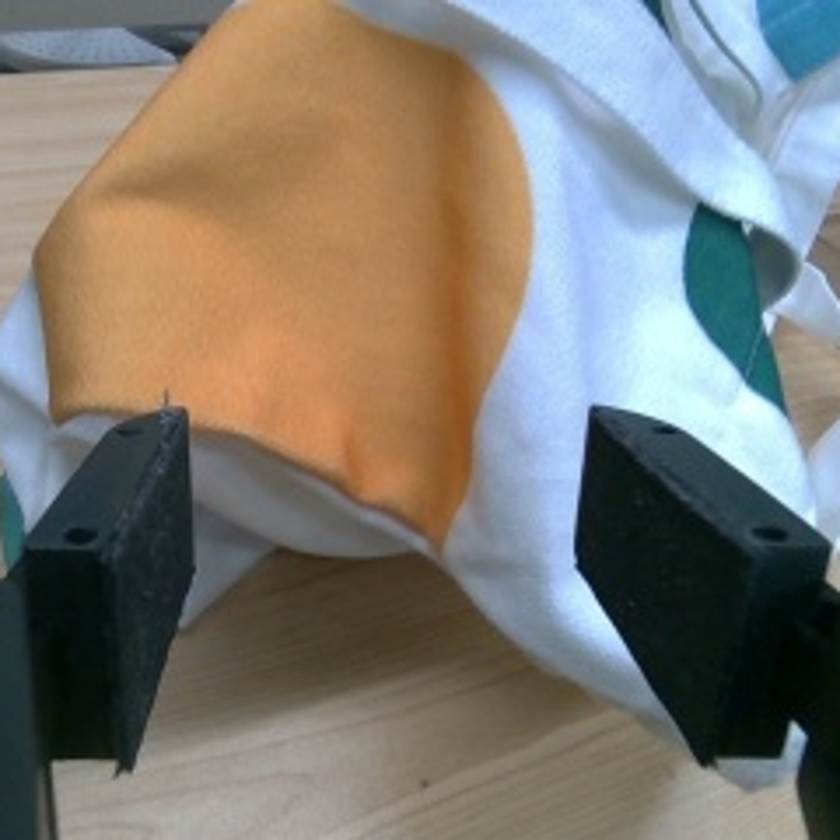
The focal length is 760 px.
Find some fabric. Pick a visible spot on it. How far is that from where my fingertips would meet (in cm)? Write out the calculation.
Where the fingertips would meet: at (342, 386), depth ≈ 10.8 cm
Fabric: at (439, 225), depth ≈ 16.4 cm
Ahead = object depth - fingertip depth = 16.4 - 10.8 = 5.6 cm
Right of the fingertips ≈ 2.3 cm
Down from the fingertips ≈ -3.7 cm
Distance = √(ahead² + right² + down²) = √(5.6² + 2.3² + (-3.7)²) = 7.1 cm
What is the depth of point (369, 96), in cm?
16.6
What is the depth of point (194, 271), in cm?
15.4
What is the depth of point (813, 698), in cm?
6.8
